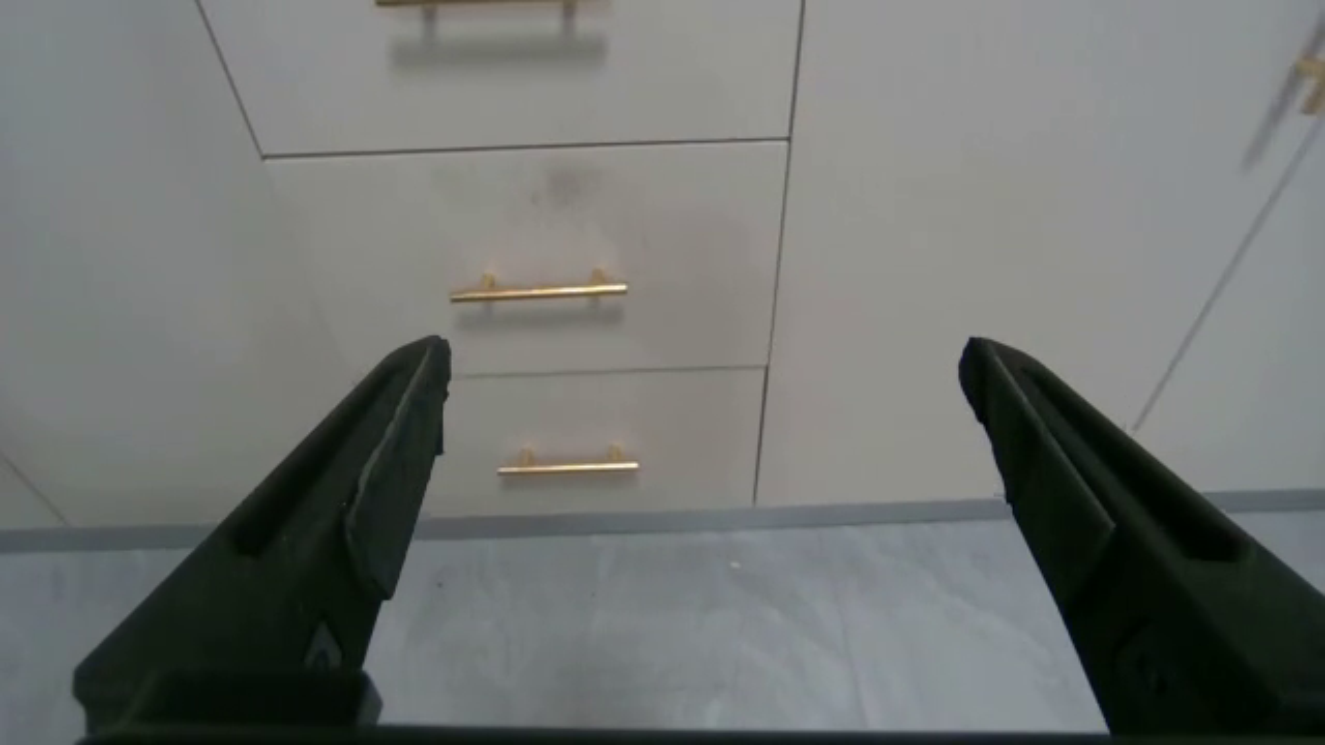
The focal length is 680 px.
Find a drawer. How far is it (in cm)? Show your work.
Location: (365, 75)
Edges: (232, 76), (793, 76)
Apparent size = 793 - 232 = 561 px
Physical size ≈ 39.1 cm
Distance from the camera = focal length × physical size / apparent size = 680 × 39.1 / 561 = 47.4 cm
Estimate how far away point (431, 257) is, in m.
0.557
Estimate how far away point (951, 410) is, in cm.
69.7
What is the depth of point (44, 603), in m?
0.831
